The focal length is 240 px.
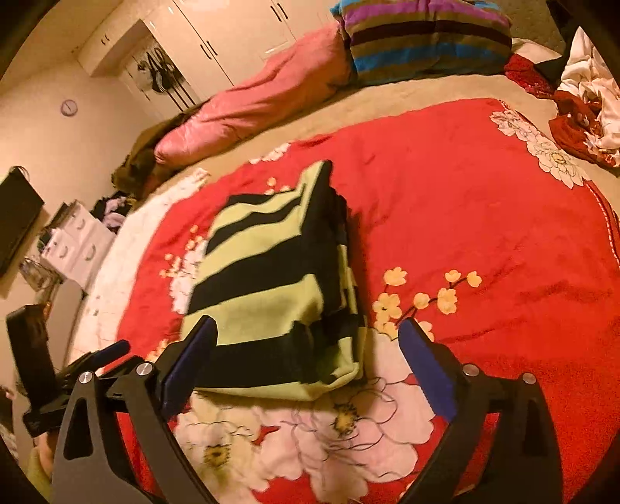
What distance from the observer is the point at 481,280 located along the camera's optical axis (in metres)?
0.17

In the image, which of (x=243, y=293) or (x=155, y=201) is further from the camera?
(x=155, y=201)

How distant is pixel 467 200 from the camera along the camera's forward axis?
0.724 ft

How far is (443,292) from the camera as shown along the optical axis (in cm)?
18.3

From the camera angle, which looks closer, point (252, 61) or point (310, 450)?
point (310, 450)

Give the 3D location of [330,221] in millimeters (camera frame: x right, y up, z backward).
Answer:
(21, 31, -218)

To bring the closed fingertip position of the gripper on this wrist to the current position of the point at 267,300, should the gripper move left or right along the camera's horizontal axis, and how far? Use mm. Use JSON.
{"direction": "left", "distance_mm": 32}

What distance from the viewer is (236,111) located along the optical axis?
64.8cm

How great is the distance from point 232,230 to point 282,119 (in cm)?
56.9

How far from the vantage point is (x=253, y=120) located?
2.165 feet

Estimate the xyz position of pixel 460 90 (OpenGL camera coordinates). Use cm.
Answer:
(38.7, 42.0, -40.2)

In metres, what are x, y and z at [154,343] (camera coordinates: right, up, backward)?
(-0.248, -0.142, -0.305)

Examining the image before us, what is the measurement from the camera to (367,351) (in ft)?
0.60

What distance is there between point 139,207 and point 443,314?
1213 mm

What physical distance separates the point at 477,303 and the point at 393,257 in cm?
9.8

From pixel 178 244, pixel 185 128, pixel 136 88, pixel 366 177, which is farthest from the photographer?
pixel 136 88

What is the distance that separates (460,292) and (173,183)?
39.37 inches

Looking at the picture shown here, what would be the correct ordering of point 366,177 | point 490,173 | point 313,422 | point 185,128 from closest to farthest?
1. point 313,422
2. point 490,173
3. point 366,177
4. point 185,128

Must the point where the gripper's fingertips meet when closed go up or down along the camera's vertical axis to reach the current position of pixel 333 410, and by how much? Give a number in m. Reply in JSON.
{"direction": "down", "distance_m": 0.088}

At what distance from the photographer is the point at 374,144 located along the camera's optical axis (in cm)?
35.6

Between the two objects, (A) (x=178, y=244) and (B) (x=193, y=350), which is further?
(A) (x=178, y=244)

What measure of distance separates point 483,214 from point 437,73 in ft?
2.17

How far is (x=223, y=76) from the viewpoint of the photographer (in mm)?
1831

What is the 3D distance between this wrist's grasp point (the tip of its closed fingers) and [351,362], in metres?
0.05

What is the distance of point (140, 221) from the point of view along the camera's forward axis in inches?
29.78

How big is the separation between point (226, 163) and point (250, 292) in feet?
1.92

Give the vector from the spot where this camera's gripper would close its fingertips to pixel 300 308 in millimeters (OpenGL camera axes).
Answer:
(-7, -1, -34)
